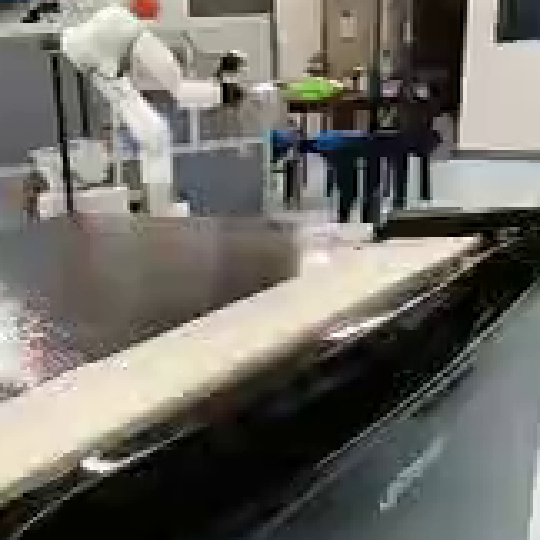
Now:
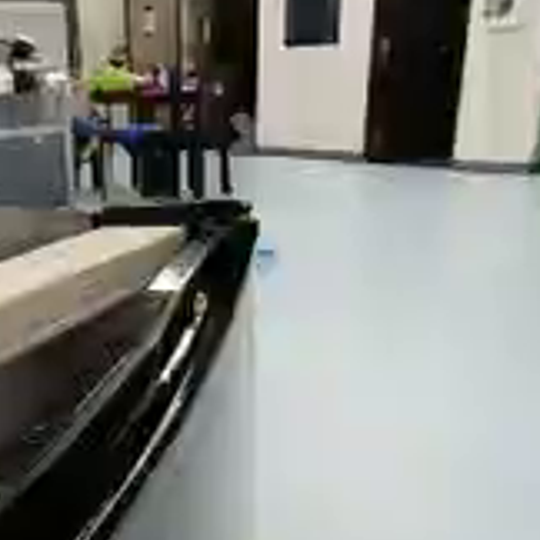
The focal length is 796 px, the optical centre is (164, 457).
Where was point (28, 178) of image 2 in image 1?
[231, 188]
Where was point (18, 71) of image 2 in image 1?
[226, 84]
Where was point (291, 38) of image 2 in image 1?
[504, 33]
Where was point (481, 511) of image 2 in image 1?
out of view
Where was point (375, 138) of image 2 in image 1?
out of view
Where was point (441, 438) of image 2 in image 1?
out of view
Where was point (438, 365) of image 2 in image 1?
out of view
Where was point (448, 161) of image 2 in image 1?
out of view
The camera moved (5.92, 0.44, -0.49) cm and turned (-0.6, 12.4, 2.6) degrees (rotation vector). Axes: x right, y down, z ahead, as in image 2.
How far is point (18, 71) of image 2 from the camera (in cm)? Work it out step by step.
Same point in image 1: (226, 84)
Lens distortion: small
Without the rotation = (226, 84) rotated by (0.6, -12.4, -2.6) degrees = (35, 72)
Disparity in x = 35 − 18 = 17 px
Pixels from centre = 35 − 164 = -129 px
Depth = (focal length × move right − pixels from centre × move ahead) ÷ disparity = (796 × 5.92 − (-129) × (-0.49)) ÷ 17 = (4712.32 − 63.21) ÷ 17 = 4649.11 ÷ 17 = 273.5 cm
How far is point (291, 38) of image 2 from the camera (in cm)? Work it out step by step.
Same point in image 1: (504, 33)
Lens distortion: small
Without the rotation = (504, 33) rotated by (0.6, -12.4, -2.6) degrees = (298, 39)
Disparity in x = 298 − 291 = 7 px, too small to triangulate
Estimated depth ≈ 765.8 cm
